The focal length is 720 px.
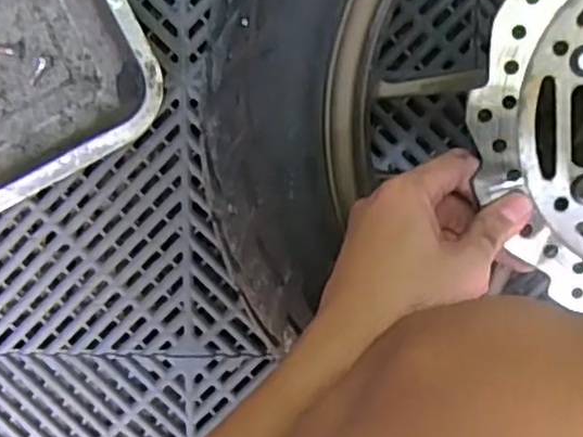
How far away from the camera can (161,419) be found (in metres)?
0.53

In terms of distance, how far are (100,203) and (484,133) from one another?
266mm

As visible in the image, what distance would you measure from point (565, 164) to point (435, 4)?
0.521 feet

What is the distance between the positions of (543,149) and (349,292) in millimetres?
139

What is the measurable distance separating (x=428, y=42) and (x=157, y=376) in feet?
1.00

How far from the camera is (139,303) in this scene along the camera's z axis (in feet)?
1.70

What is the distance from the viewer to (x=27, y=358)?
20.51 inches

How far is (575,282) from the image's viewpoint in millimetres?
416

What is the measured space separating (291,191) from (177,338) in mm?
178

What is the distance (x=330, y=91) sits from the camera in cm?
41.0

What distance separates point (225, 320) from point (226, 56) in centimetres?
20.3

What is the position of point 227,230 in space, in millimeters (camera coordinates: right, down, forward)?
(-39, 7, 428)

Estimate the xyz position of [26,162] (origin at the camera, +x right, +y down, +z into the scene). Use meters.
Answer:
(-0.186, -0.040, 0.489)

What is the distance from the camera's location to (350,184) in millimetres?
424

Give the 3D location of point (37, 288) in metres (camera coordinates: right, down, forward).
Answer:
(-0.189, 0.052, 0.516)

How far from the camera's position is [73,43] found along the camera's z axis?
19.01 inches

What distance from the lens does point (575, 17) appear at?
1.292 feet

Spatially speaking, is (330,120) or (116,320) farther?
(116,320)

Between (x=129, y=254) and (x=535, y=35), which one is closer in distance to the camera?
(x=535, y=35)

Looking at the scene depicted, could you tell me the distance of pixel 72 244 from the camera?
0.51 meters
